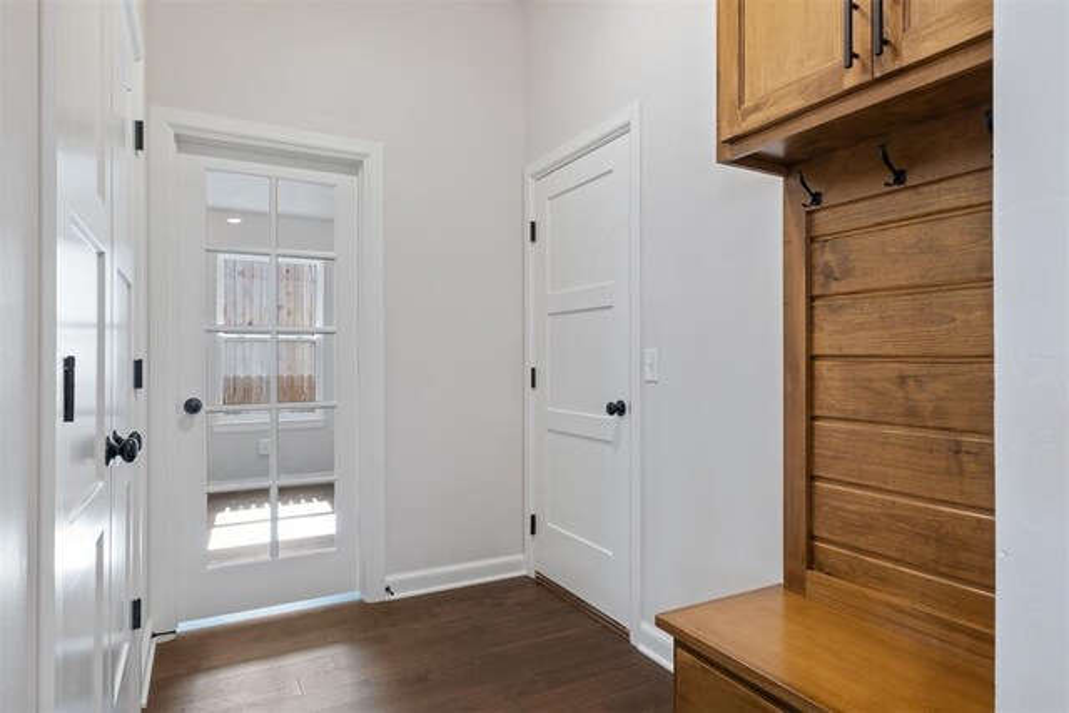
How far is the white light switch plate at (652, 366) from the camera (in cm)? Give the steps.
Opposite edges: (651, 348), (651, 383)
True size: about 13.9 cm
Apparent size = 383 - 348 = 35 px
Focal length: about 600 px
Depth = focal length * true size / apparent size = 600 * 13.9 / 35 = 238.3 cm
